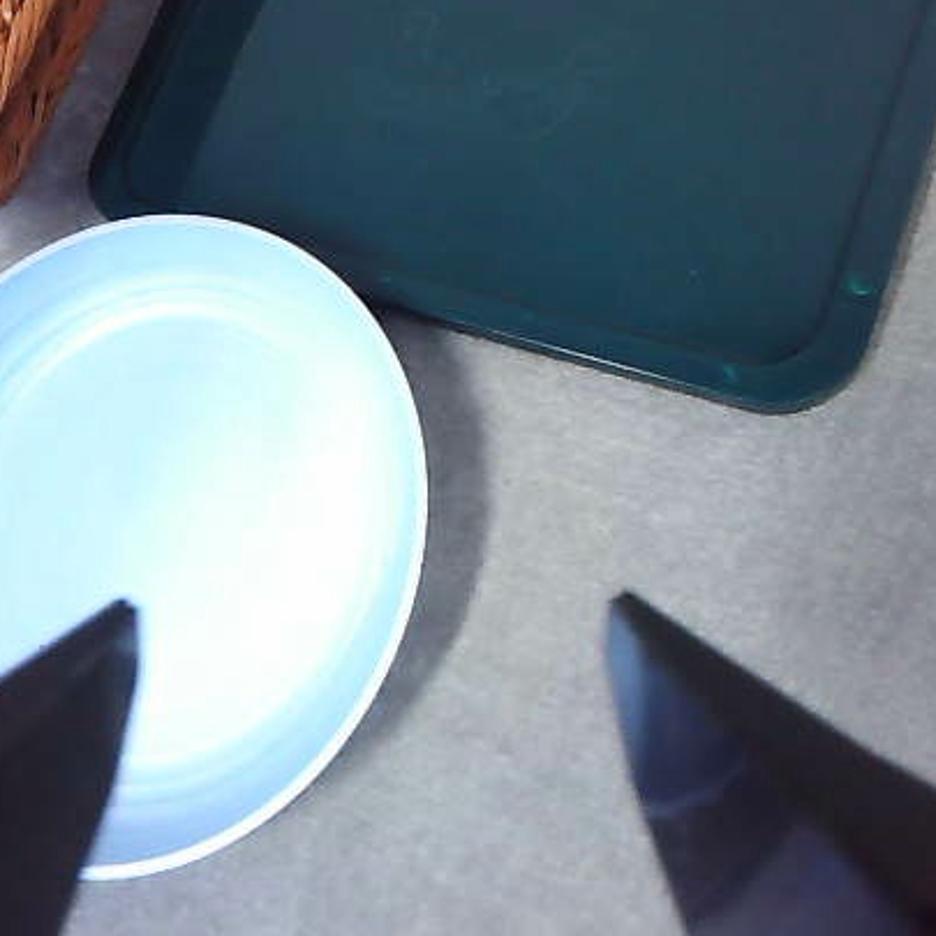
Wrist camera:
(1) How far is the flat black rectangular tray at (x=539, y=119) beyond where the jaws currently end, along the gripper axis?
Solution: ~236mm
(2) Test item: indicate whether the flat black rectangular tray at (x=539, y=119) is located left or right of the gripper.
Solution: right
